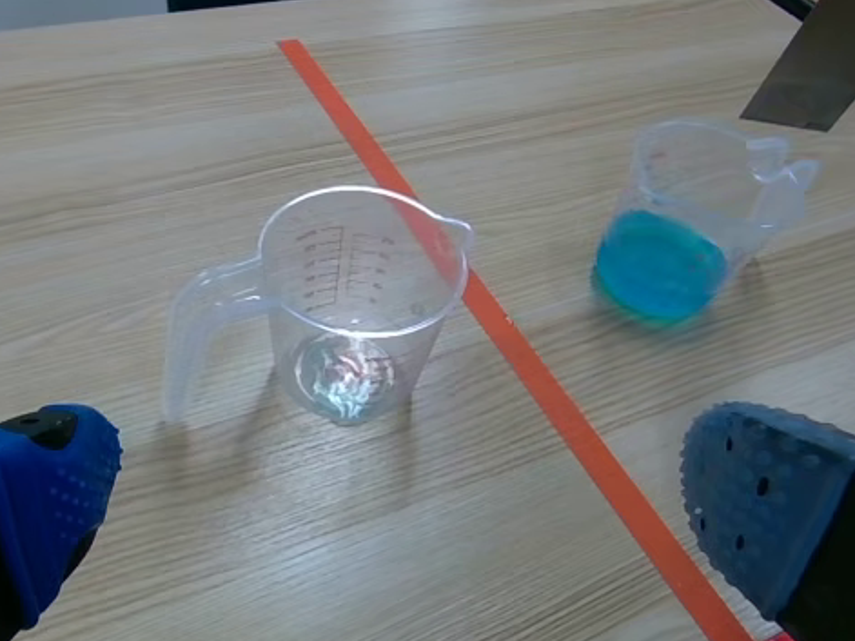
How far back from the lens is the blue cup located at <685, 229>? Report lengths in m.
It's roughly 0.385 m from the lens.

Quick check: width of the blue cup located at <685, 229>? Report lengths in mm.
Roughly 79 mm.

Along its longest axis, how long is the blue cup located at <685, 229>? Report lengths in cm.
Approximately 11.3 cm.

